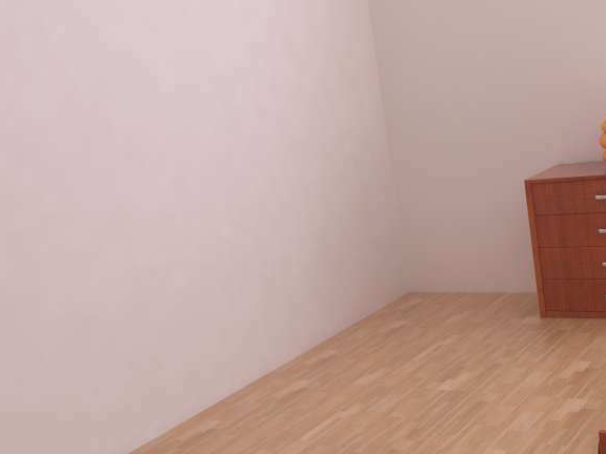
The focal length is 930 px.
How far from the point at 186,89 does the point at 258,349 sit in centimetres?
111

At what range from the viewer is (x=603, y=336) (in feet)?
12.1

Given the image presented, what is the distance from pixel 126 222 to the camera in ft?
10.9

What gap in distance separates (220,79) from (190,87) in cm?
18

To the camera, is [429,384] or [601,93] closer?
[429,384]

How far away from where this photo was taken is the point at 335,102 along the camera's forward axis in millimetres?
4431

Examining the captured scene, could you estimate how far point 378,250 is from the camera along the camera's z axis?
185 inches

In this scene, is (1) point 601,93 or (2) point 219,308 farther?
(1) point 601,93

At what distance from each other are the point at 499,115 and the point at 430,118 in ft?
1.20

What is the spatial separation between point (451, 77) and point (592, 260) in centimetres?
119

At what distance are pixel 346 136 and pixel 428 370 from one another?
4.43 ft

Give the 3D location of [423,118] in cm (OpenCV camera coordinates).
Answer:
(61, -55, 467)

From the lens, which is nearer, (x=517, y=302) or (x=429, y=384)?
(x=429, y=384)

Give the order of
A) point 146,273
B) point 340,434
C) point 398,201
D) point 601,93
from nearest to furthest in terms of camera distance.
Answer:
1. point 340,434
2. point 146,273
3. point 601,93
4. point 398,201

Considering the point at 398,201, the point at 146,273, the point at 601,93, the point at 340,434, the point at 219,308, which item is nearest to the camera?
the point at 340,434

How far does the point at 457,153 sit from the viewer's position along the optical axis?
4607 millimetres

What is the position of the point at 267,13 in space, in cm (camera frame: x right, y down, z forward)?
(-15, -92, 403)

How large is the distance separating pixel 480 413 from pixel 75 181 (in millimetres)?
1565

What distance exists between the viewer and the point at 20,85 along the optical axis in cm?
298

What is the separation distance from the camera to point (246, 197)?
3.87 metres

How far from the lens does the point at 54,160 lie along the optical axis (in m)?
3.07

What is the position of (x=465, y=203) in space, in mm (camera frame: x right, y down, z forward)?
(813, -118, 4639)

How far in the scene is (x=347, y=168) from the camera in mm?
4498
